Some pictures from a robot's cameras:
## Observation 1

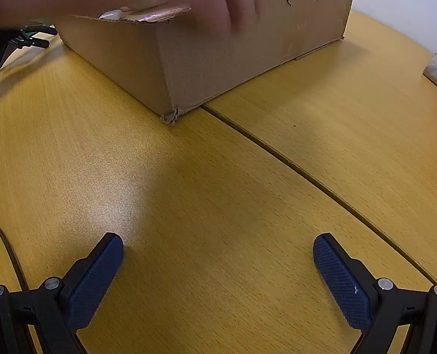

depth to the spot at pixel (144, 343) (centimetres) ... 8.9
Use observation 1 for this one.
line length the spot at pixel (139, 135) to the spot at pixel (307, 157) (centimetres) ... 12.7
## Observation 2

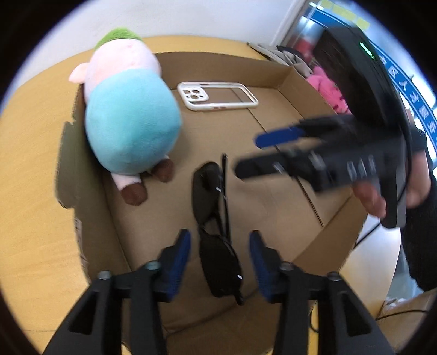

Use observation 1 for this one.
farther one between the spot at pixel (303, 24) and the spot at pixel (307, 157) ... spot at pixel (303, 24)
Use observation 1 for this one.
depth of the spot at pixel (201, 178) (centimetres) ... 14.5
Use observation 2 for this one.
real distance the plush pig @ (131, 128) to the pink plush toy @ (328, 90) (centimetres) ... 62.3
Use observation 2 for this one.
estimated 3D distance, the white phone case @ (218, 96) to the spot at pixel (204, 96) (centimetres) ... 3.0
